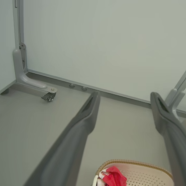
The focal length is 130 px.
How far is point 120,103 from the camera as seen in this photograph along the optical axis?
916mm

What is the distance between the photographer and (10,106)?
737 millimetres

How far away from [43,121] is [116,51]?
0.531 m

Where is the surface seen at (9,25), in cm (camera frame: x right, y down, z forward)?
(-34.6, -28.5, 59.2)

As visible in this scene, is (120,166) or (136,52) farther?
(136,52)

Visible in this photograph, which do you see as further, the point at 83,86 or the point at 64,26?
the point at 83,86

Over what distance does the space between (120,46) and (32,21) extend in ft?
1.523

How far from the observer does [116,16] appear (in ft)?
2.003

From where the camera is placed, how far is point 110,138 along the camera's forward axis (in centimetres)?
68.1

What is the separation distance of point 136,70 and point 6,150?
730mm

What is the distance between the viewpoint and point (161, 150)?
0.659 m

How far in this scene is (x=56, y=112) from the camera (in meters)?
0.755

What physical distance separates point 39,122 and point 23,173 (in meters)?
0.229

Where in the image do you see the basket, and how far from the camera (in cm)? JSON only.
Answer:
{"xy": [142, 171], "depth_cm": 45.1}

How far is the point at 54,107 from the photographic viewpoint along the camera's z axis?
2.559 ft

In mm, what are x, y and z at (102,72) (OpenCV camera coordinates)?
(58, -129, 802)

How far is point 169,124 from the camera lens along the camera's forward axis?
71mm

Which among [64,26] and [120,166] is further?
[64,26]
